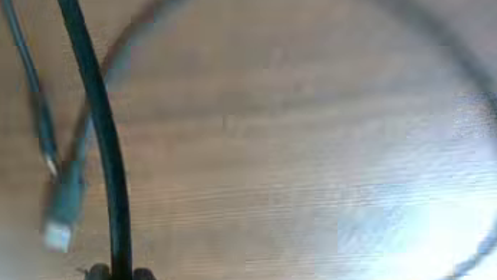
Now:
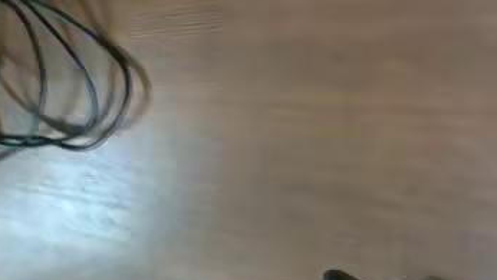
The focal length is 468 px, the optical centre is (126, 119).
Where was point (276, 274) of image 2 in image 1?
out of view
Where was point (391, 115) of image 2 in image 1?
out of view
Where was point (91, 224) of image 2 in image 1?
out of view
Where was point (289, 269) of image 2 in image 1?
out of view
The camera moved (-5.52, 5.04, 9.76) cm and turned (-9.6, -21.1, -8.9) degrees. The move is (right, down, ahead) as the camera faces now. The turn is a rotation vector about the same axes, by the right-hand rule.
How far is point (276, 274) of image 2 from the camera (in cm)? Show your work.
In image 1: out of view, so can't triangulate
Depth ~ 22.9 cm
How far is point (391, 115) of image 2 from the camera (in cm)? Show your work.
In image 1: out of view, so can't triangulate
Depth ~ 18.0 cm
